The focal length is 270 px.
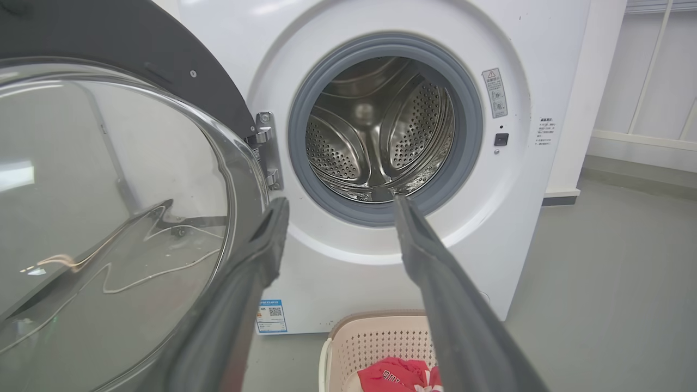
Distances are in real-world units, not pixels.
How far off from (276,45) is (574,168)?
133.4 centimetres

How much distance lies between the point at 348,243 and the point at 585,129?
3.781 feet

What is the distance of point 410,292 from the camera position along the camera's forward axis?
1.979 feet

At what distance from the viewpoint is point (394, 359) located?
57.9 cm

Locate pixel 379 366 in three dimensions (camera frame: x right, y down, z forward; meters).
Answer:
(0.070, 0.368, 0.556)

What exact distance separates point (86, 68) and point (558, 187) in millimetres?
1516

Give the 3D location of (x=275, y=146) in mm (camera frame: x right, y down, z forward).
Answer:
(-125, -75, 477)

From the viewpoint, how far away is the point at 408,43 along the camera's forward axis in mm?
409

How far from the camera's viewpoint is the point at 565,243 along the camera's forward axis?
3.142 ft

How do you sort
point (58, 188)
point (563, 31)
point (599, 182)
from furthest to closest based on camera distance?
point (599, 182) → point (563, 31) → point (58, 188)

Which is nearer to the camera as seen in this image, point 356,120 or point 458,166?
point 458,166

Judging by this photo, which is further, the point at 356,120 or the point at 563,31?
the point at 356,120

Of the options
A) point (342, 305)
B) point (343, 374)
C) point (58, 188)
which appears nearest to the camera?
point (58, 188)

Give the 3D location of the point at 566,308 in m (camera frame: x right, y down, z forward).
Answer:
(0.599, 0.325, 0.711)

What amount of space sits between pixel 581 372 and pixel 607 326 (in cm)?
18.3

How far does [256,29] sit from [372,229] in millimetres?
401

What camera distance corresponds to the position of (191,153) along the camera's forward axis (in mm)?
301

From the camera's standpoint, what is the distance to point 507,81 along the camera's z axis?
0.44 meters

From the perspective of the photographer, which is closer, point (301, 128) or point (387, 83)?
point (301, 128)

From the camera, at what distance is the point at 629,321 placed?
0.66 meters

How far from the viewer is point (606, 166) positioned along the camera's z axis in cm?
152.5

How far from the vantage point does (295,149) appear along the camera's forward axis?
483 mm

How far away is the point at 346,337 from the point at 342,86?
648 mm
